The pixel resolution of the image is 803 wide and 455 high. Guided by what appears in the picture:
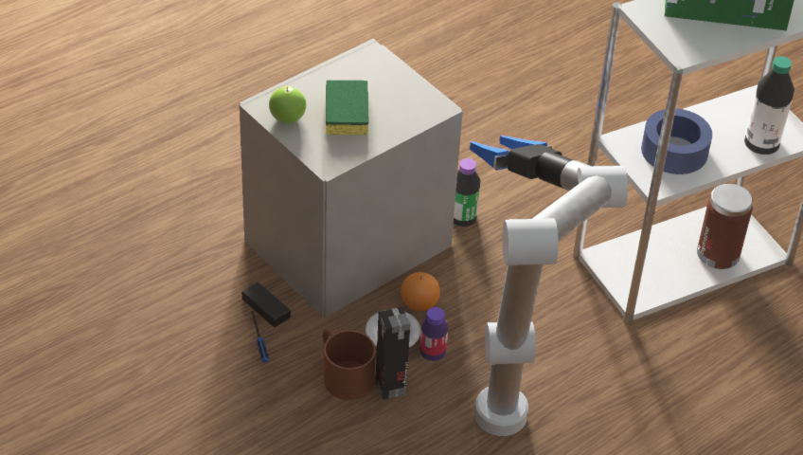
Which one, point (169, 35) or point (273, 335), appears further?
point (169, 35)

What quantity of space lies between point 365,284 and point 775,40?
0.843 m

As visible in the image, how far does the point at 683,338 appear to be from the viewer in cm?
299.1

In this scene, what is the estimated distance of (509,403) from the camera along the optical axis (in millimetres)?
2787

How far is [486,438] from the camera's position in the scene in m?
2.816

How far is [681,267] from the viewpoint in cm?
309.5

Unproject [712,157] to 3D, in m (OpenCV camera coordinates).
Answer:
(0.533, -0.119, 2.887)

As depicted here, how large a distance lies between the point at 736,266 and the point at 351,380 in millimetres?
774

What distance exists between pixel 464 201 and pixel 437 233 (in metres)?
0.091

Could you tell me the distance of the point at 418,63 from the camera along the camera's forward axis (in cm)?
350.4

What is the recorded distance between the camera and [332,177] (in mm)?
2766

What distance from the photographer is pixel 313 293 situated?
2.979m

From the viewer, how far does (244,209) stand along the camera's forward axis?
10.035ft

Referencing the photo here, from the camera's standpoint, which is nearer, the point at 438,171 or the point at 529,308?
the point at 529,308

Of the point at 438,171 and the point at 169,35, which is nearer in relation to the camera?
the point at 438,171

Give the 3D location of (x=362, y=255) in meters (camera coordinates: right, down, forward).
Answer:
(-0.069, 0.049, 2.954)

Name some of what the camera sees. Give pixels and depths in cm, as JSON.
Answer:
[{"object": "jar", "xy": [724, 226], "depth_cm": 301.2}]

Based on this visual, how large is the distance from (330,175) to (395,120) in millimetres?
177
